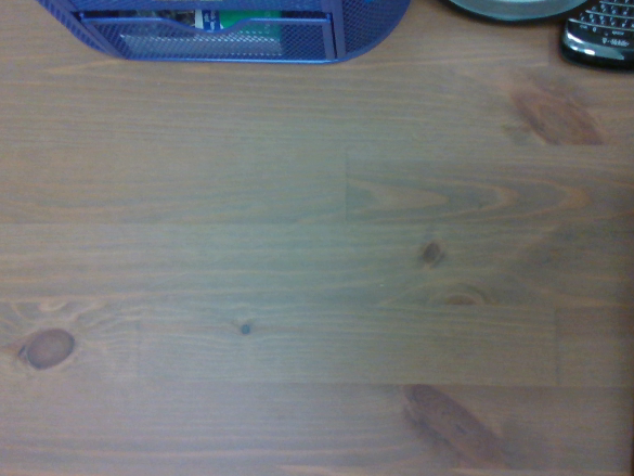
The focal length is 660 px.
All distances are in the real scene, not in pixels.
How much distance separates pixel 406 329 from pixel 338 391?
0.181 feet

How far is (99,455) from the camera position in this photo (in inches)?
15.62

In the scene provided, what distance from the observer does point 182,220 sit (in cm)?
40.4

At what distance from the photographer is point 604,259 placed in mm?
386

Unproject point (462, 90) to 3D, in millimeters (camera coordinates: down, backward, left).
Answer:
(-90, -399, -88)

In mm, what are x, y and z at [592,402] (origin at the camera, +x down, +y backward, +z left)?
(95, -381, -159)

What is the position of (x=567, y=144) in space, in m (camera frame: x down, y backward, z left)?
(-0.056, -0.392, -0.149)

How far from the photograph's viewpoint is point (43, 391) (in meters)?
0.401

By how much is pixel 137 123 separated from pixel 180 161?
0.037m

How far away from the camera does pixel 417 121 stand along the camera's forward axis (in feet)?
1.309

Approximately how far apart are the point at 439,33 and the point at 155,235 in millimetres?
214

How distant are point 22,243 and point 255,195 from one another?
14.6 cm

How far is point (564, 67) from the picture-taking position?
1.299 feet

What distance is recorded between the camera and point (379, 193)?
397mm

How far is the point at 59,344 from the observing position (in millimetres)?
403

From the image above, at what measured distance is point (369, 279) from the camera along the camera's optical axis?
394mm

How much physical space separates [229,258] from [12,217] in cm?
13.6

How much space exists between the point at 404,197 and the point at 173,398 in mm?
183
